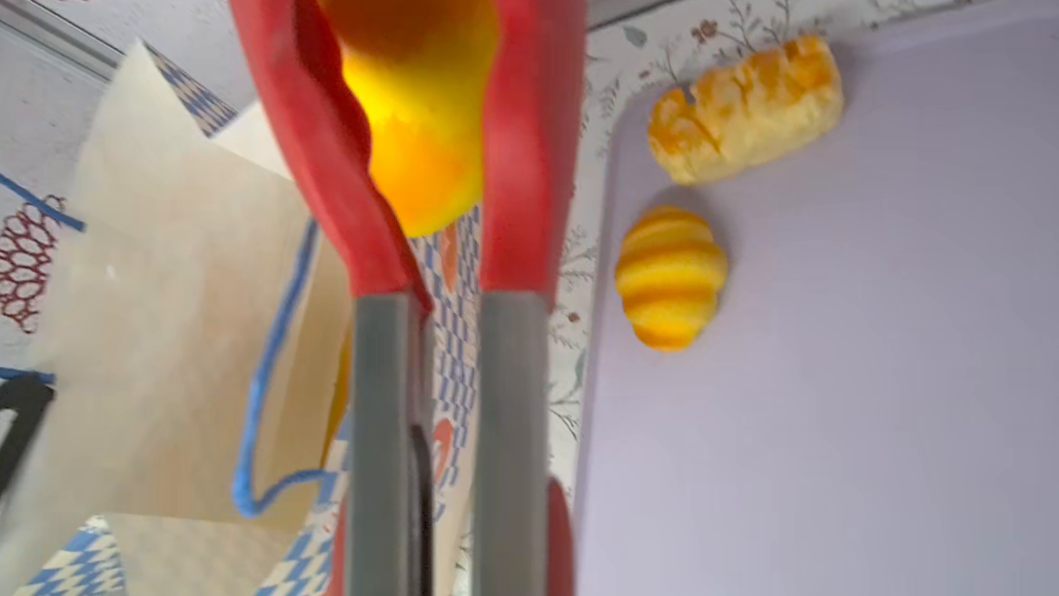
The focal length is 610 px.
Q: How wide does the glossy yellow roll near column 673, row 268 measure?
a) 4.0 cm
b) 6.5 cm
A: b
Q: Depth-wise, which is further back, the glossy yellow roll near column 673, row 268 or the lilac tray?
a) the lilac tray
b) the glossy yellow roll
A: b
